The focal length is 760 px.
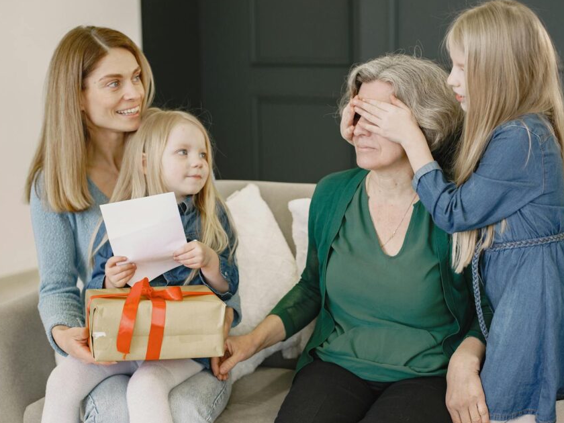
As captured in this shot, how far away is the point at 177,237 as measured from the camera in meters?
1.70

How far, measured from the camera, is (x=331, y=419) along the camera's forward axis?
1.57 metres

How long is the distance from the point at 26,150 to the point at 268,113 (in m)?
1.43

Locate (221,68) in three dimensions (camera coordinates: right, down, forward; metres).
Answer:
(-0.38, -0.88, 4.72)

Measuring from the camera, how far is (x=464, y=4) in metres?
3.71

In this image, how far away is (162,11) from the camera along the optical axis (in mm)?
4390

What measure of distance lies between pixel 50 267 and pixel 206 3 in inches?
123

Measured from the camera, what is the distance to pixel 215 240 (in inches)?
73.1

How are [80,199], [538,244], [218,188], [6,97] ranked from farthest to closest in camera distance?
[6,97]
[218,188]
[80,199]
[538,244]

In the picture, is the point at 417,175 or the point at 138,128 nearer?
the point at 417,175

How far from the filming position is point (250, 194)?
7.41 ft

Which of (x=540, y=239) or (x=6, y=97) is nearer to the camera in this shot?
(x=540, y=239)

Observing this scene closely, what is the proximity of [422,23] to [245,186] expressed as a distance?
6.35 ft

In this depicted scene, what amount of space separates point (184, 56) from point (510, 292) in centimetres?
344

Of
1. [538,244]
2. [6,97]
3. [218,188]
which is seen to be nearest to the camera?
[538,244]

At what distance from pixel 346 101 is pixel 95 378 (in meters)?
0.88

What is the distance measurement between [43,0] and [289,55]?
4.60ft

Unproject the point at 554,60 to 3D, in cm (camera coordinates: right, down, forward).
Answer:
(54, -30, 152)

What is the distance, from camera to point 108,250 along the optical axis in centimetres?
183

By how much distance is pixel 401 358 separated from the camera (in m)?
1.68

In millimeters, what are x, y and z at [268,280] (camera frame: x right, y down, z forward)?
(-38, 190, 2106)

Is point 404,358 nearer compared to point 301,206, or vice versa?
point 404,358

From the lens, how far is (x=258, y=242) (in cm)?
215
